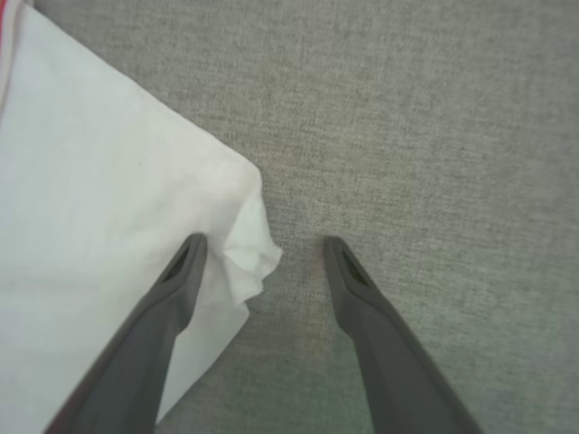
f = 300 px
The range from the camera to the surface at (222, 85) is 3.6 inches.
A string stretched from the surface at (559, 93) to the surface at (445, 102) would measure 1.4 inches.
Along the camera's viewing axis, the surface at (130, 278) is 3.7 inches out.
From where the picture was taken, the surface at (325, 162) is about 3.7 inches away.
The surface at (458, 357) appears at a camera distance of 4.0 inches.
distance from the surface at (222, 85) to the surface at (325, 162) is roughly 1.6 inches
